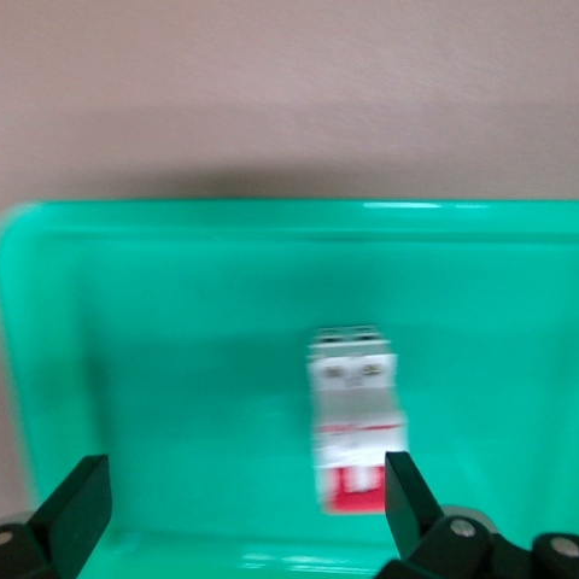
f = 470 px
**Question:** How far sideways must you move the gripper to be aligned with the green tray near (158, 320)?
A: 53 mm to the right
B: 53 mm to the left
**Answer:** B: 53 mm to the left

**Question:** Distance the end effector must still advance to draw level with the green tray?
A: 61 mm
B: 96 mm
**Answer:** B: 96 mm

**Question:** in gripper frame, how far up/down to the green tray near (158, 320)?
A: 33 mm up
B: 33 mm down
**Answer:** A: 33 mm up

